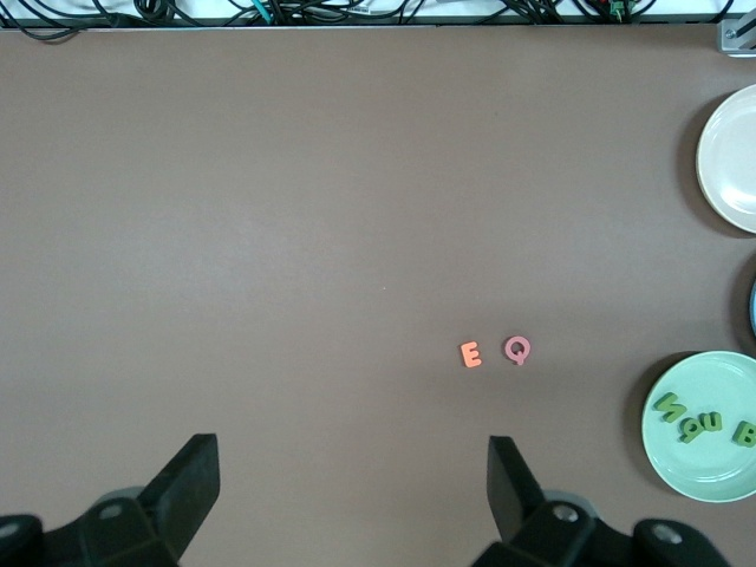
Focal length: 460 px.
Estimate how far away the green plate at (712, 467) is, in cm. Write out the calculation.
True span ≈ 19.0 cm
Edge pixels: (698, 354), (698, 499)
Span in the image = 499 - 354 = 145 px
Distance = focal length * true span / span in the image = 460 * 19.0 / 145 = 60.3 cm
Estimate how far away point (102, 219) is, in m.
0.610
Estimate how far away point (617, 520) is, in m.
0.621
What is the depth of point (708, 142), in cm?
60.4
